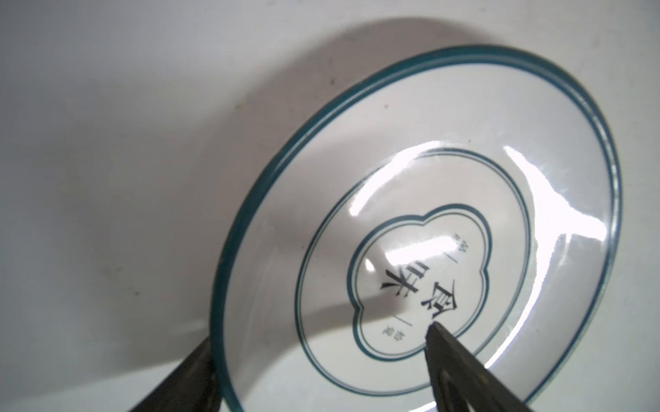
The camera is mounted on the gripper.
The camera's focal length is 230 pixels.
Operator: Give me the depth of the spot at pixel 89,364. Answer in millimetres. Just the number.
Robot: 84
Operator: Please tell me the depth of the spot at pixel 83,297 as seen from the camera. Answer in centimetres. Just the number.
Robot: 7.8
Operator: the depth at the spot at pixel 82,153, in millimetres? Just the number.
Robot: 67
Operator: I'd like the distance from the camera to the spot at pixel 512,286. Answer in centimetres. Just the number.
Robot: 11.8
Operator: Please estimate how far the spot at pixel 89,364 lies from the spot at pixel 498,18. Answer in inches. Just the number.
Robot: 7.4
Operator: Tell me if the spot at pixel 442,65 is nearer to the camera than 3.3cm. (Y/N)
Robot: N
